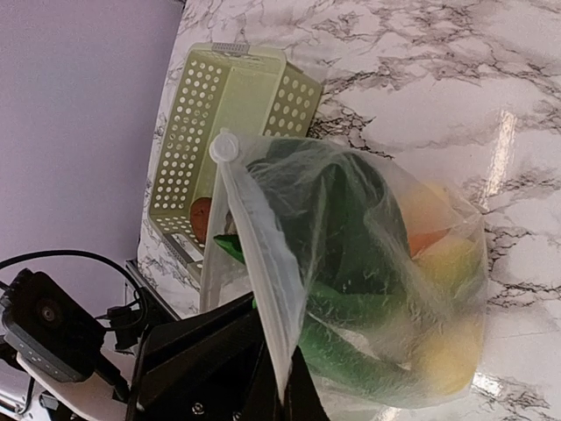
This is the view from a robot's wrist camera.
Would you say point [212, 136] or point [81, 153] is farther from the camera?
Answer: My answer is point [81, 153].
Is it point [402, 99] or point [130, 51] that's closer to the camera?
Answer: Should be point [402, 99].
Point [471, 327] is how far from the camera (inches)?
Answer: Roughly 8.2 in from the viewpoint.
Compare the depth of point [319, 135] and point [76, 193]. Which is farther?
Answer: Point [76, 193], by depth.
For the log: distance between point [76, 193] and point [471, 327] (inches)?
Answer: approx 30.4 in
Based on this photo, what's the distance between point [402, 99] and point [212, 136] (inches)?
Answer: My estimate is 12.3 in.
